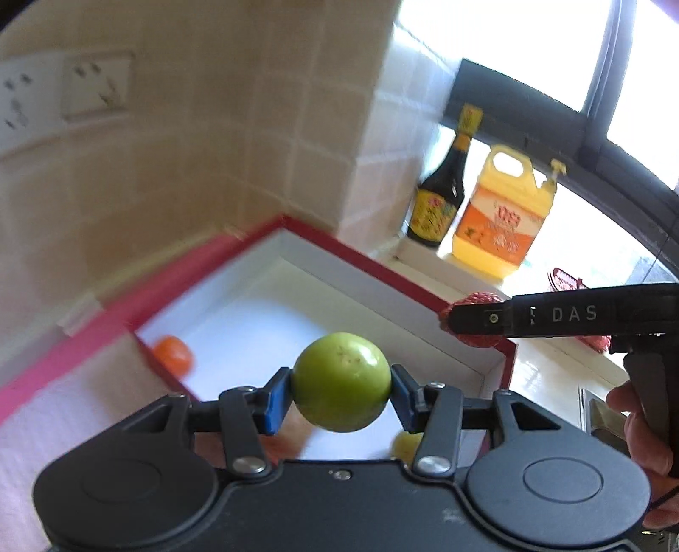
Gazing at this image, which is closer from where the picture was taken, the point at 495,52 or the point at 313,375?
the point at 313,375

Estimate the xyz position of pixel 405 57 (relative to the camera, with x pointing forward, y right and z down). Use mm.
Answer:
(262, 72, -256)

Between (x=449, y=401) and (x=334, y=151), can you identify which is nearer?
(x=449, y=401)

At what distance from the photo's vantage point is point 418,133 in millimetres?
408

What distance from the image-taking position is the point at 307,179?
343mm

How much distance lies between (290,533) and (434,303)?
299 mm

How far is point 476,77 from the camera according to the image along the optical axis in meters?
0.41

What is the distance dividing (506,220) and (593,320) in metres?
0.44

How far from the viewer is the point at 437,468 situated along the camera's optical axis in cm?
5.7

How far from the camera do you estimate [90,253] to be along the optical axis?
0.886 feet

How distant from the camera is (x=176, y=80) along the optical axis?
0.25 metres

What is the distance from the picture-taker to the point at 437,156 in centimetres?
52.6

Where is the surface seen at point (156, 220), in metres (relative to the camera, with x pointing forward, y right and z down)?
(0.340, -0.230, -0.095)

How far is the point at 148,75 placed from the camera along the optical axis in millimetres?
218

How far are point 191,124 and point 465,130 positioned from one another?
42.7cm

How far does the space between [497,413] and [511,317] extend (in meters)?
0.07

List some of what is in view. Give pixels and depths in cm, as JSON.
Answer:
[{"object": "orange fruit", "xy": [172, 355], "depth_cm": 24.5}, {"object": "yellowish fruit", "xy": [405, 444], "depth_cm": 23.1}, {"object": "green round fruit", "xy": [342, 381], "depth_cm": 12.0}, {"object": "yellow jug", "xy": [501, 212], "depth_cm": 47.2}, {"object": "dark sauce bottle", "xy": [441, 187], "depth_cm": 50.2}, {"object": "red-rimmed white box", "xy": [382, 268], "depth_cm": 33.2}]

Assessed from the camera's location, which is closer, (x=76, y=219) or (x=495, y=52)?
(x=76, y=219)
